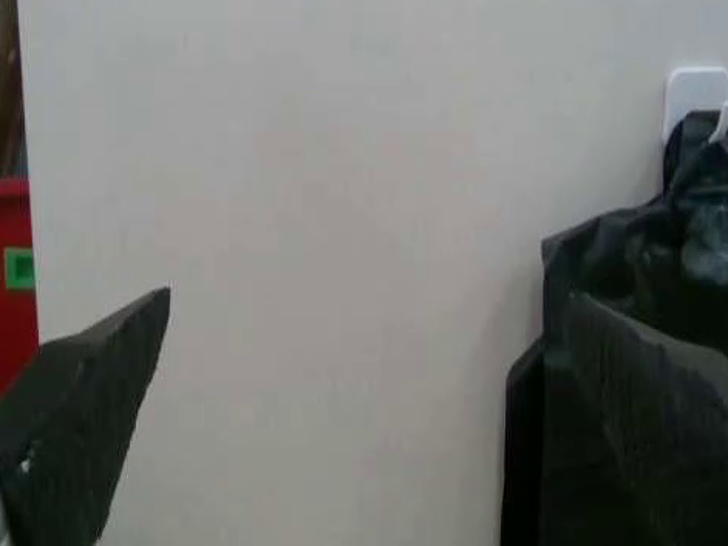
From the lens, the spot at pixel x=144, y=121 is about 45.7 centimeters away.
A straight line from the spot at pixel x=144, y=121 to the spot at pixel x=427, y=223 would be 27.2 centimeters long.
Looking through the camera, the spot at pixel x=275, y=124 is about 45.9 centimeters away.
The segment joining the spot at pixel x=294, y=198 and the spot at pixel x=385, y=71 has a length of 11.8 centimeters.
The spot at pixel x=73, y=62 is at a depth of 45.2 centimeters.
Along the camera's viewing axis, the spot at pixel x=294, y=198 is 46.4 centimeters out.
